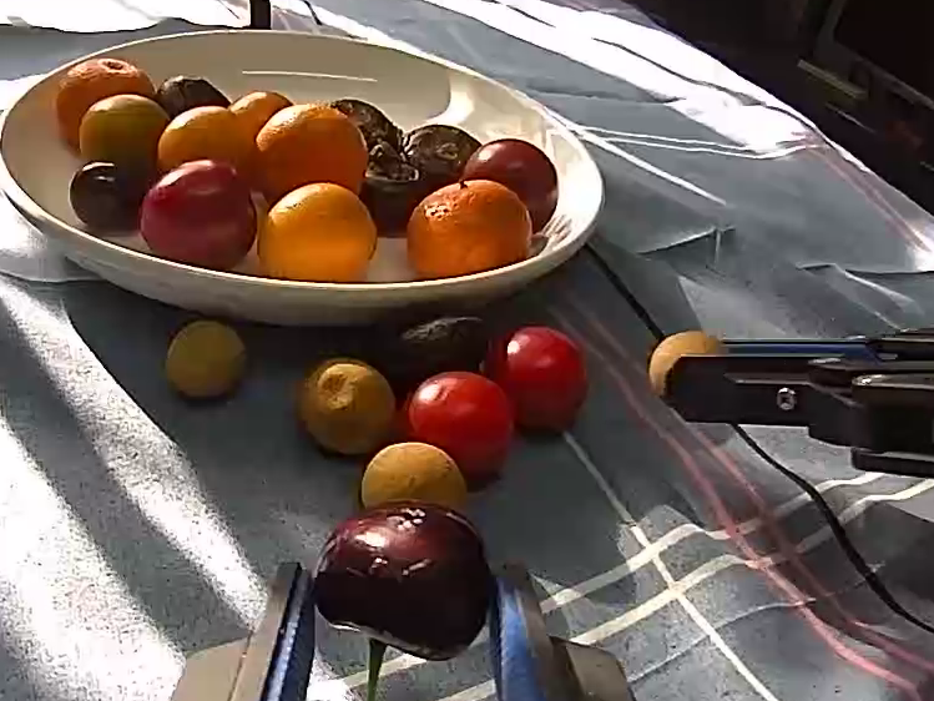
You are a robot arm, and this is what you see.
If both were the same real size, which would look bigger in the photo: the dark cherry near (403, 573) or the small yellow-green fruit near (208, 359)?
The dark cherry.
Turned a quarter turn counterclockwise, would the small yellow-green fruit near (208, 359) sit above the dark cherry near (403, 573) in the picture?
No.
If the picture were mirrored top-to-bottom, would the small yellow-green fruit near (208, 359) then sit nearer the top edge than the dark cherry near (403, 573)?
No.
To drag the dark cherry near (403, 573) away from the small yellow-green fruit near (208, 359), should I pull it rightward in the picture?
Yes.
